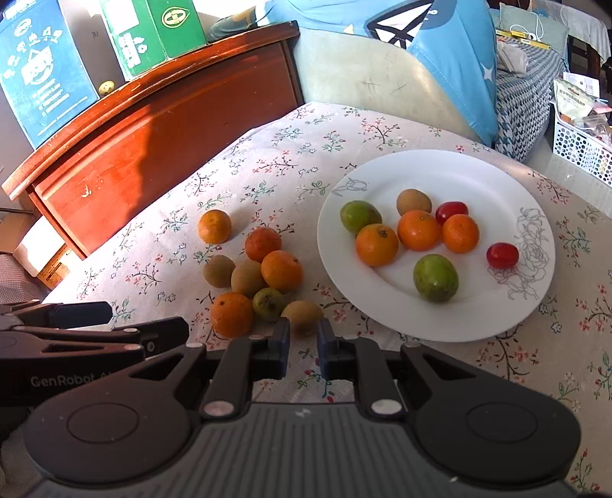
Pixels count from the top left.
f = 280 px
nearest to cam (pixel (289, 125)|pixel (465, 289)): pixel (465, 289)
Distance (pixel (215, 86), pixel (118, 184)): 0.20 m
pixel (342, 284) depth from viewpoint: 0.20 m
